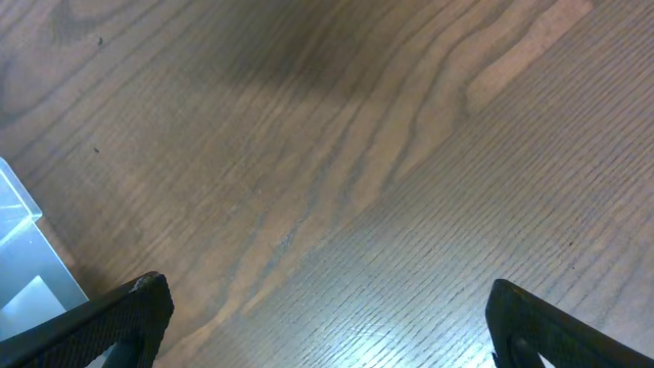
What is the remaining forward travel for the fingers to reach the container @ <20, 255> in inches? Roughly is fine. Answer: About 6 inches, forward only.
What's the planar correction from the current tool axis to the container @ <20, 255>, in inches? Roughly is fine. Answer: Move the gripper 10 inches left and 4 inches down.
